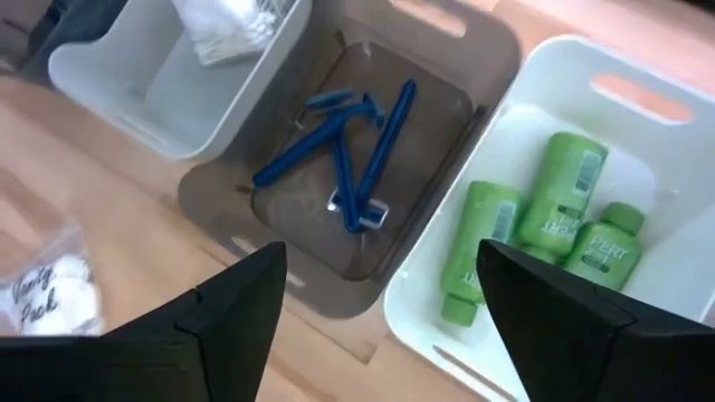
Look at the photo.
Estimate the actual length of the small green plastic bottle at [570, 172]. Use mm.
80
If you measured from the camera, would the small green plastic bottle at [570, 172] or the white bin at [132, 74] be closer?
small green plastic bottle
